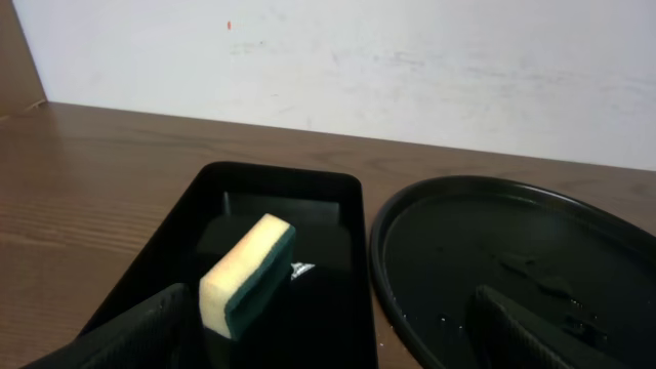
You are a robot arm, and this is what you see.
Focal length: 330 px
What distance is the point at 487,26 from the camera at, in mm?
Somewhere near 509 millimeters.

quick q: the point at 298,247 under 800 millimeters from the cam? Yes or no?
Yes.

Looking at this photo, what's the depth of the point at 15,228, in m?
It's 0.339 meters away.

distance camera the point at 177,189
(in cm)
The point at 177,189 sits about 42.3 centimeters away.

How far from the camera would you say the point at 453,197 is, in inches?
It's about 18.2 inches away.

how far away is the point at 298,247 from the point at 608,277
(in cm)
Just about 33.4 centimeters.

